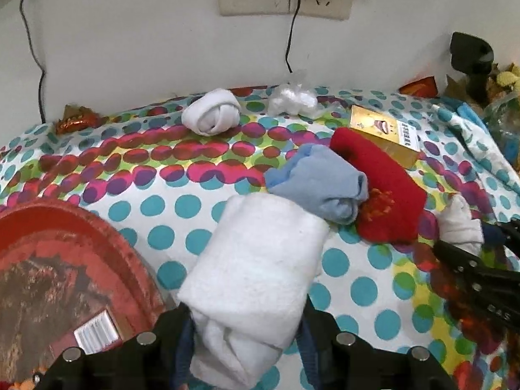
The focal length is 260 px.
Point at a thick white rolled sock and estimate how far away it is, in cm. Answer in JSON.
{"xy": [254, 274], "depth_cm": 9.1}
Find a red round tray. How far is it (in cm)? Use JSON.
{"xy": [39, 223], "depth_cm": 19.6}
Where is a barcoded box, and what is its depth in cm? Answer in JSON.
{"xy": [96, 331], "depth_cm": 13.4}
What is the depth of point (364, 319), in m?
0.166
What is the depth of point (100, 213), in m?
0.221
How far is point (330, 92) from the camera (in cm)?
32.6
